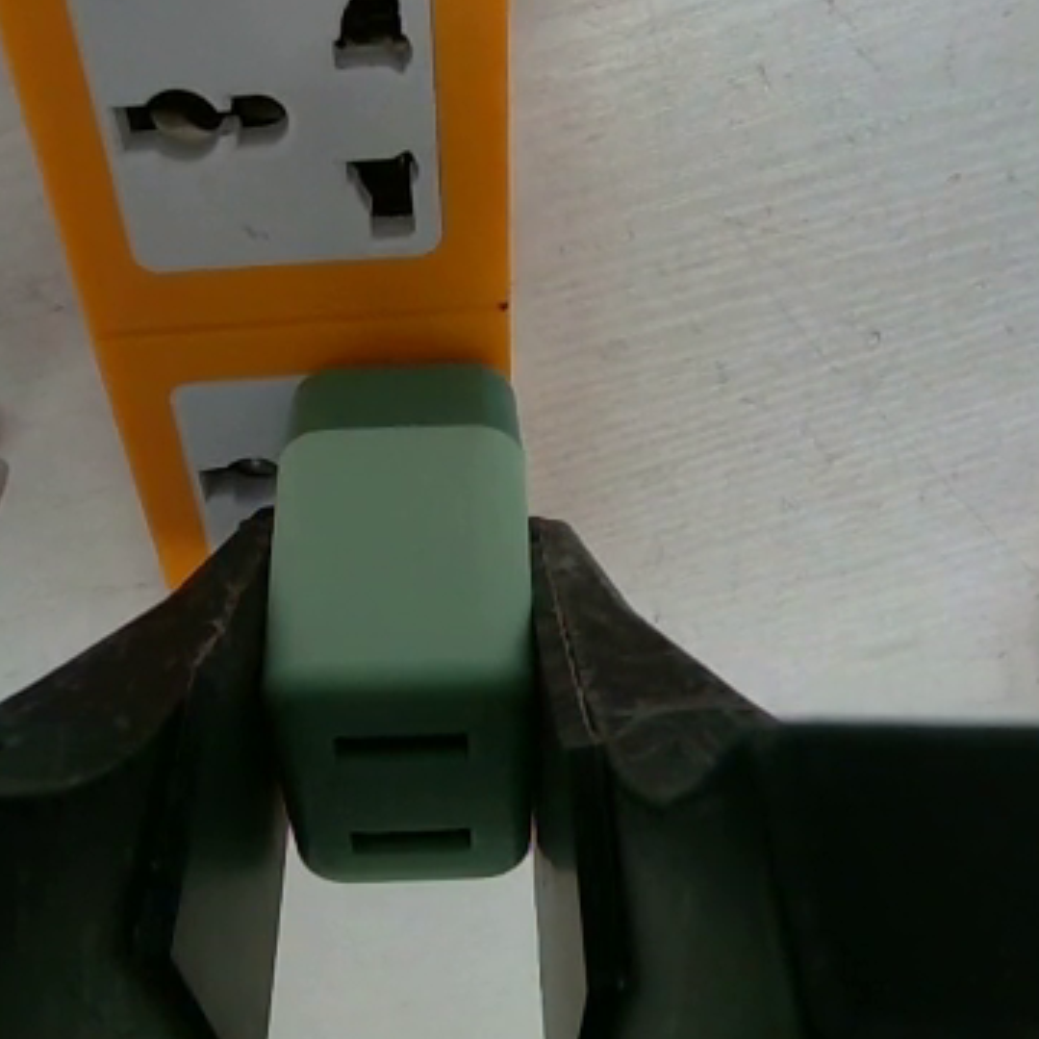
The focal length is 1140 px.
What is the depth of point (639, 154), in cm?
15.3
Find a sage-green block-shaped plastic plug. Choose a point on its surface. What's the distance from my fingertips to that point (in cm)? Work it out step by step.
Where the fingertips would meet: pixel (419, 542), depth ≈ 14.9 cm
Sage-green block-shaped plastic plug: pixel (402, 575), depth ≈ 11.0 cm
Forward = object depth - fingertip depth = 11.0 - 14.9 = -3.9 cm
Right of the fingertips ≈ 0.0 cm
Down from the fingertips ≈ -0.1 cm
Total distance = √(forward² + right² + down²) = √((-3.9)² + 0.0² + (-0.1)²) = 3.9 cm
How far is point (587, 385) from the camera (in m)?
0.180
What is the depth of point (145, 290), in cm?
12.6
